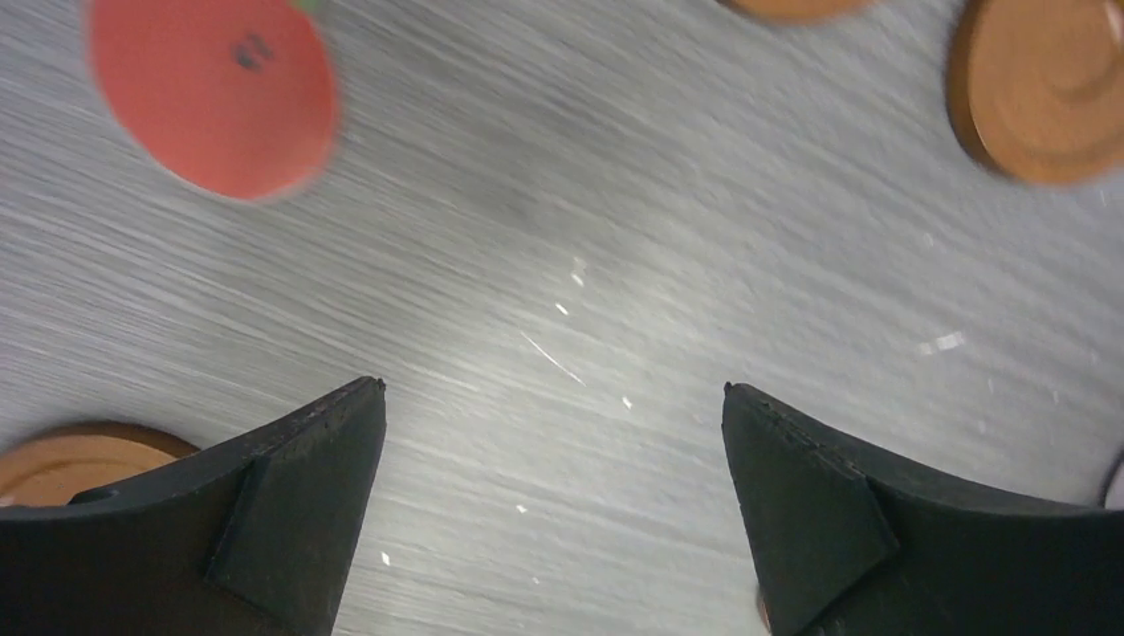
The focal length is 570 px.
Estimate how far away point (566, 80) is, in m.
0.21
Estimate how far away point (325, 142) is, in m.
0.21
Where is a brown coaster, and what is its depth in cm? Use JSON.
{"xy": [84, 456], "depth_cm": 22.7}
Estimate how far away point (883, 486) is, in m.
0.08
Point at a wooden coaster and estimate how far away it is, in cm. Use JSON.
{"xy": [1035, 60], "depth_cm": 22.8}
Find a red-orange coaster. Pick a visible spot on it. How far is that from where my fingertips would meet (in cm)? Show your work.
Where the fingertips would meet: at (552, 390), depth ~ 14.9 cm
Red-orange coaster: at (212, 66), depth ~ 19.6 cm
Ahead = object depth - fingertip depth = 19.6 - 14.9 = 4.7 cm
Right of the fingertips ~ -11.8 cm
Down from the fingertips ~ -10.6 cm
Total distance = sqrt(ahead**2 + right**2 + down**2) = sqrt(4.7**2 + (-11.8)**2 + (-10.6)**2) = 16.5 cm
